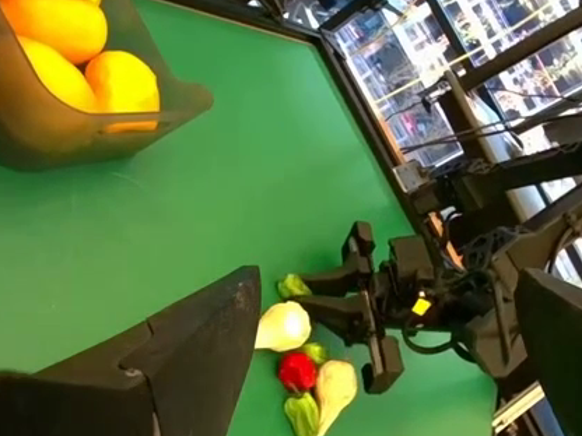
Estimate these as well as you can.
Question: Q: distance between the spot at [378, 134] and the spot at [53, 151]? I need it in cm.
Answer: 63.7 cm

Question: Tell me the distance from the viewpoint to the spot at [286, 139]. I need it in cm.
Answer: 57.8 cm

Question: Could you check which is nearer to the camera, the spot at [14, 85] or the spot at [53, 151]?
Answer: the spot at [14, 85]

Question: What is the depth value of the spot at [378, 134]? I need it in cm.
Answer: 82.9 cm

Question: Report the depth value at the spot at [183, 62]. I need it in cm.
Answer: 48.3 cm

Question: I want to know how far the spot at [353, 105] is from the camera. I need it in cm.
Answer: 79.7 cm

